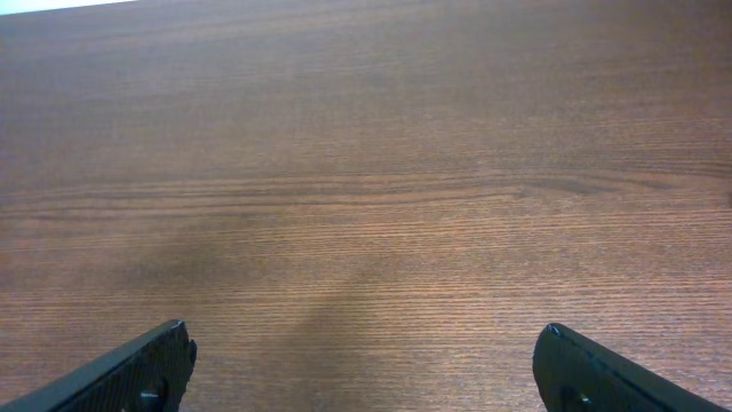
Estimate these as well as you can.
(1) Measure how far the spot at (284,166) and the spot at (293,39) are from each other. Give it in mm. Digits only.
Solution: 207
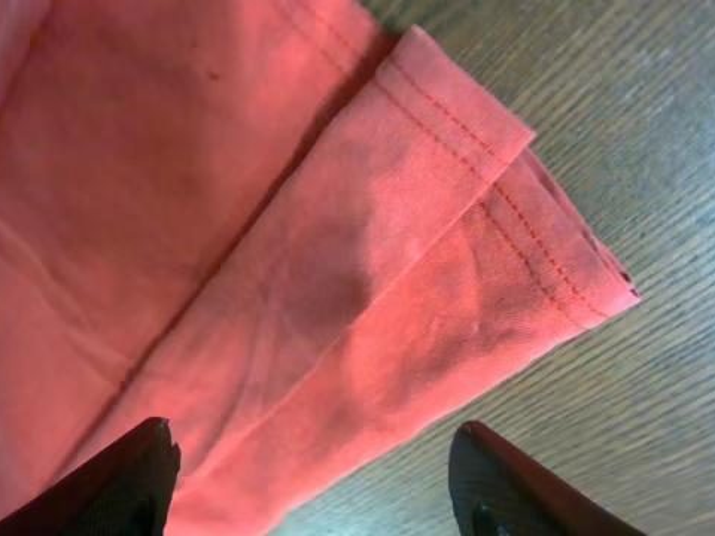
(2) Measure how far the spot at (243,496) and the spot at (511,271) are from each other. Give it in mm. Digits only.
Solution: 149
